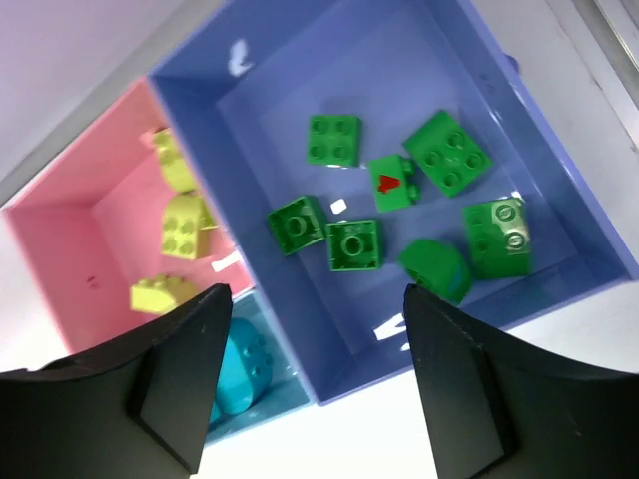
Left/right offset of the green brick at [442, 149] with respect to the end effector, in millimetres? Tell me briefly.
Should be 74 millimeters to the right.
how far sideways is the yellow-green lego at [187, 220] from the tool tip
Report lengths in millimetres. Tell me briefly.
Around 98 millimeters to the left.
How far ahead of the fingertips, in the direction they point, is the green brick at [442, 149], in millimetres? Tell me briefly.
Roughly 109 millimeters ahead of the tips.
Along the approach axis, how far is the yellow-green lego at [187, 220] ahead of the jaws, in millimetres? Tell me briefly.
122 millimeters from the fingertips.
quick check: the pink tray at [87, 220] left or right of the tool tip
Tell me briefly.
The pink tray? left.
